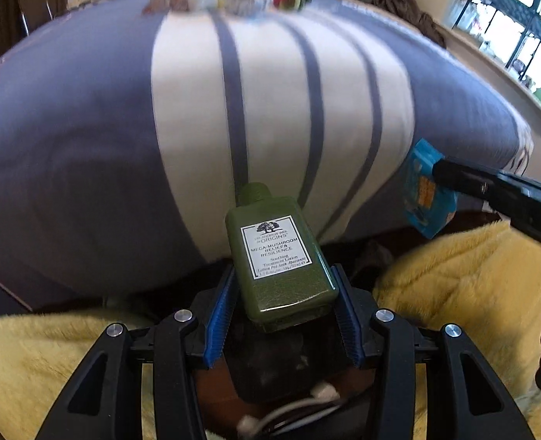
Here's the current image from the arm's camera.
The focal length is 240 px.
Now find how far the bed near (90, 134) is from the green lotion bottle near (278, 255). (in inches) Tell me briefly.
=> My estimate is 5.1 inches.
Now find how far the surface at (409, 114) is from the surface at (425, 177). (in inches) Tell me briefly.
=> My estimate is 3.1 inches.
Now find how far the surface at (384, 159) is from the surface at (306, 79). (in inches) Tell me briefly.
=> My estimate is 4.0 inches.
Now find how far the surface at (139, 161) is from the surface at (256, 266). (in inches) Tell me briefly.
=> My estimate is 3.7 inches.
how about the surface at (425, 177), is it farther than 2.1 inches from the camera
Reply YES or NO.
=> YES
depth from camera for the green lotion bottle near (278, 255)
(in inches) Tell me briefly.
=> Roughly 4.0 inches.
